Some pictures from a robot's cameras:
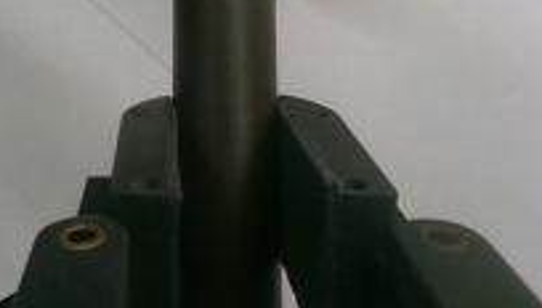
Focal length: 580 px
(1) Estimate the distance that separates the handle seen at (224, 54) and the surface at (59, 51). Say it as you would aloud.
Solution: two hundred eleven millimetres
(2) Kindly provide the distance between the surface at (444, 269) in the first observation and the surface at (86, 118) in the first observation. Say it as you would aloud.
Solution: two hundred eleven millimetres
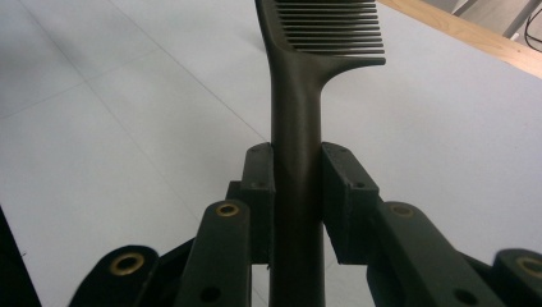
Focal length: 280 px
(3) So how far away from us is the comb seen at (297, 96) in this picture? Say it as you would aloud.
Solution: eighty-seven millimetres
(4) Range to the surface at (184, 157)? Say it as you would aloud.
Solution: two hundred fifty-one millimetres
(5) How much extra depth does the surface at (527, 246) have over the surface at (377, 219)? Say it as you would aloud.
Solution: one hundred forty-four millimetres
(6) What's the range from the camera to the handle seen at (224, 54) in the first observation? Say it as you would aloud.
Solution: eighty-six millimetres
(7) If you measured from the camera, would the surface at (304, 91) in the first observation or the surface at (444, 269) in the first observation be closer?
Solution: the surface at (444, 269) in the first observation
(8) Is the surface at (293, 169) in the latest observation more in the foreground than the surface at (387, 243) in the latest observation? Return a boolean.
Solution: false
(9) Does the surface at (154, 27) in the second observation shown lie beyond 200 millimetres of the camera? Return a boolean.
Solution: true
